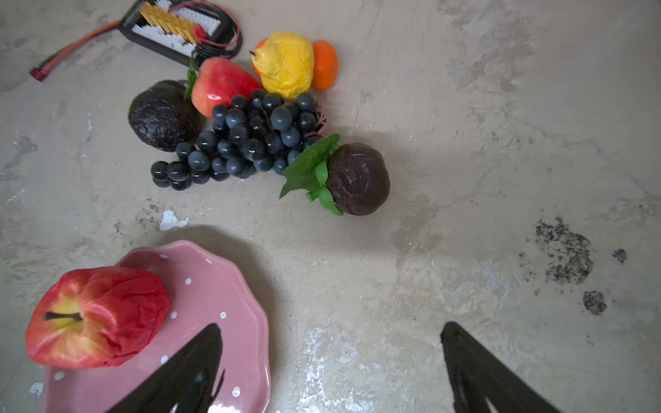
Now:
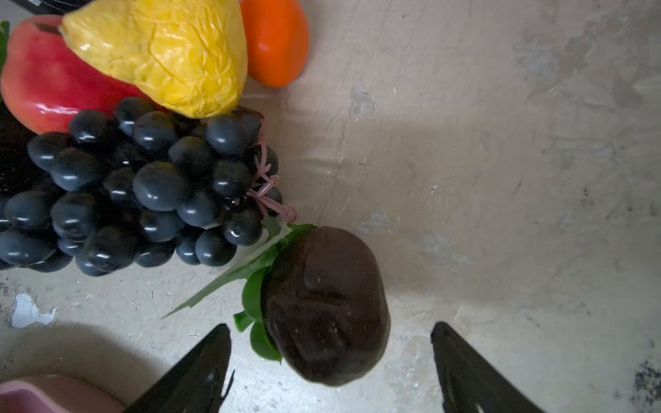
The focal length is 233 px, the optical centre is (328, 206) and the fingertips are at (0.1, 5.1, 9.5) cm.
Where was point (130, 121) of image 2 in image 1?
[257, 99]
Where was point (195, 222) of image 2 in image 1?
[289, 144]
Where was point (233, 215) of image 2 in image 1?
[308, 139]
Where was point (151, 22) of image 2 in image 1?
[284, 51]
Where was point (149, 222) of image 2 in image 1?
[269, 141]
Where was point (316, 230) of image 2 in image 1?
[349, 144]
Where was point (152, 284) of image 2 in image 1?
[248, 199]
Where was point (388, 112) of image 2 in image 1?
[382, 101]
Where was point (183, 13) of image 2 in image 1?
[296, 48]
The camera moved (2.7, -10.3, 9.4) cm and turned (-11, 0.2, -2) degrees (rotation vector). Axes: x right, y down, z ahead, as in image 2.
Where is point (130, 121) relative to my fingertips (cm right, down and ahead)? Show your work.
In image 1: (257, 99)
Lens distortion: small
Corrected for the turn = (257, 99) rotated by (11, -0.2, 2) degrees = (253, 36)
Parallax in x = 253 - 130 = 123 px
Pixels from centre = 253 - 328 = -75 px
Depth = (focal length * move right - pixels from centre * move ahead) / parallax = (233 * 2.7 - (-75) * 9.4) / 123 = (629.1 - (-705)) / 123 = 1334.1 / 123 = 10.8 cm
Right of the camera ~ -9.2 cm
Down from the camera ~ -3.7 cm
Offset = (right, down, depth) - fingertips = (-9.2, -3.7, 10.8) - (0.1, 5.1, 9.5) = (-9.3, -8.8, 1.3) cm
Between the fingers? no
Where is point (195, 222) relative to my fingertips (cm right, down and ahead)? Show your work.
In image 1: (289, 144)
Lens distortion: small
Corrected for the turn = (289, 144) rotated by (11, -0.2, 2) degrees = (288, 91)
Parallax in y = 91 - 222 = -131 px
Pixels from centre = 91 - 206 = -115 px
Depth = (focal length * move down - pixels from centre * move ahead) / parallax = (233 * (-10.3) - (-115) * 9.4) / (-131) = (-2399.9 - (-1081)) / (-131) = -1318.9 / (-131) = 10.1 cm
Right of the camera = (x - centre x) * depth / focal length = (195 - 328) * 10.1 / 233 = -5.8 cm
Down from the camera = (y - centre y) * depth / focal length = (222 - 206) * 10.1 / 233 = 0.7 cm
Offset = (right, down, depth) - fingertips = (-5.8, 0.7, 10.1) - (0.1, 5.1, 9.5) = (-5.9, -4.4, 0.6) cm
Between the fingers? no
